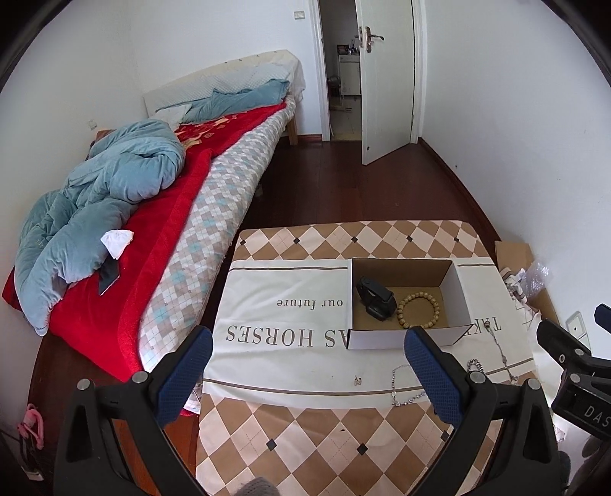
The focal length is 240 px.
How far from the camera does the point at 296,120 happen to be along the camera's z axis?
6.287 feet

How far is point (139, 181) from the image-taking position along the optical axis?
21.20 inches

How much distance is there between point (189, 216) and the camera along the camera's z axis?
1.838 ft

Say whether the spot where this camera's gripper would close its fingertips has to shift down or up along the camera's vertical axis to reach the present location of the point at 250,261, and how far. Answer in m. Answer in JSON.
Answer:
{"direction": "up", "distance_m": 0.029}

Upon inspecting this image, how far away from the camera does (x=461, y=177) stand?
128.9 cm

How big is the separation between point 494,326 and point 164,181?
89.7 centimetres

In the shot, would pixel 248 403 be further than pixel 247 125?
No

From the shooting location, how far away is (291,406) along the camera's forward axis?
0.279 m

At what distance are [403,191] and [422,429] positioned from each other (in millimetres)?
1415

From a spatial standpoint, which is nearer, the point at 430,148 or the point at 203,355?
the point at 203,355

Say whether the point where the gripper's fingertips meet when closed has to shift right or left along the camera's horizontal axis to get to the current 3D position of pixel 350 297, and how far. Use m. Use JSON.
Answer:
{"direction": "right", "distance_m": 0.058}

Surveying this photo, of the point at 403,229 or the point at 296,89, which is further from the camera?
the point at 296,89

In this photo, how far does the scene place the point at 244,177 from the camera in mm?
744

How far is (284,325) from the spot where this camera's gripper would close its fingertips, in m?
0.251

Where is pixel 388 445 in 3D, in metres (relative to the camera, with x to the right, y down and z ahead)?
(0.108, 0.248, 0.225)

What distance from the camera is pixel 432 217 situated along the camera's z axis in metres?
1.194

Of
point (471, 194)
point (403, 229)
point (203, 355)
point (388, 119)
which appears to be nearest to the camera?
point (203, 355)

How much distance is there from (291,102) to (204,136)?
77.2 centimetres

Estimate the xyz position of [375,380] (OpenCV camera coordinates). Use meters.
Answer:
(0.097, 0.174, 0.293)

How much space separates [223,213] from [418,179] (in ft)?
4.702

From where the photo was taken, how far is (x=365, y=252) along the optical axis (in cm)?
45.9

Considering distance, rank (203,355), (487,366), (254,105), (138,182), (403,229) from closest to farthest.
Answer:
(203,355), (487,366), (403,229), (138,182), (254,105)

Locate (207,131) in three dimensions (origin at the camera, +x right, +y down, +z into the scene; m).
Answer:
(-0.624, -0.800, 1.212)

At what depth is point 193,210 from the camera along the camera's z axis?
57.6 cm

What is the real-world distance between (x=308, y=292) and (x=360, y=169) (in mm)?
1454

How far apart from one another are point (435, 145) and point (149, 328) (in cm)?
216.9

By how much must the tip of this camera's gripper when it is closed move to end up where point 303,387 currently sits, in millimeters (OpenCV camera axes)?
(-6, 148, 167)
